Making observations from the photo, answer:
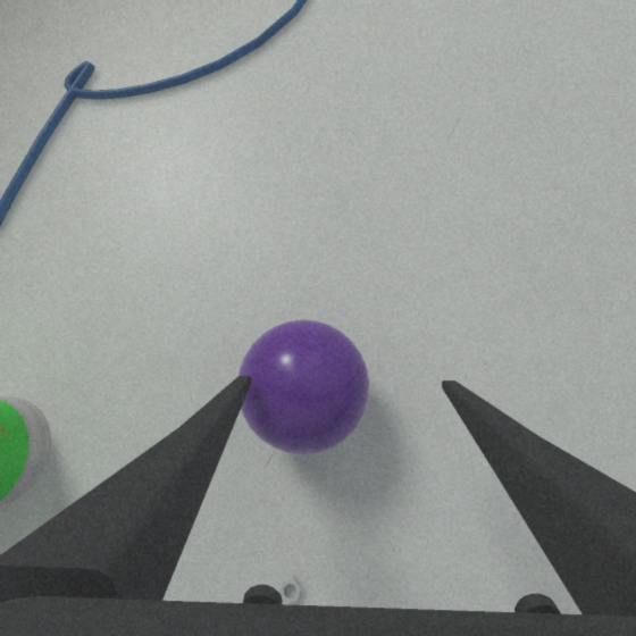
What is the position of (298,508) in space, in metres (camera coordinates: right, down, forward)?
(-0.011, 0.108, 0.181)

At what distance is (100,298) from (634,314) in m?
0.35

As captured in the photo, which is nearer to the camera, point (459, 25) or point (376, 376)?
point (376, 376)

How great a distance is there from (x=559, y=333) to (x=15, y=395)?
34.3 cm

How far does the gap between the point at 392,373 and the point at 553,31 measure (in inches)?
12.08

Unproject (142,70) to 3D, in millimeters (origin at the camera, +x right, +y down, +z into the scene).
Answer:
(-140, -197, 254)

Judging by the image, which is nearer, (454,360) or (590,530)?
(590,530)

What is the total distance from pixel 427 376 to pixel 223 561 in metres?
0.16

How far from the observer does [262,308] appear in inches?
8.19

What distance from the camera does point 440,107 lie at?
241 mm

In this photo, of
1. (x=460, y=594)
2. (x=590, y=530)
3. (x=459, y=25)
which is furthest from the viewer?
(x=459, y=25)

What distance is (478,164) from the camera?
229mm

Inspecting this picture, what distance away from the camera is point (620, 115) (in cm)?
23.7

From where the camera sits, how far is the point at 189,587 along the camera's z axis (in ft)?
0.57

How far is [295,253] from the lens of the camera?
21.6 centimetres

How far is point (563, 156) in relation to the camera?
9.04 inches

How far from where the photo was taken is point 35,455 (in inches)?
7.13
